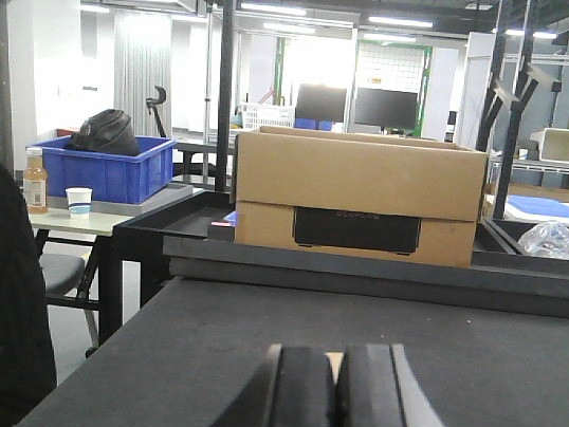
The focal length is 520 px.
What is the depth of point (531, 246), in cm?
176.0
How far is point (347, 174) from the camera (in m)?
0.982
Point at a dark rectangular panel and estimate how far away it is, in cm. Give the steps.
Pixel: (356, 231)
Endpoints: (294, 225), (418, 235)
Size in the image = sqrt((418 - 294)**2 + (235 - 225)**2) = 124 px
Actual size ~ 24.5 cm
Distance = focal length * actual size / size in the image = 520 * 24.5 / 124 = 102.7 cm
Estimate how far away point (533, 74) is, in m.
1.801
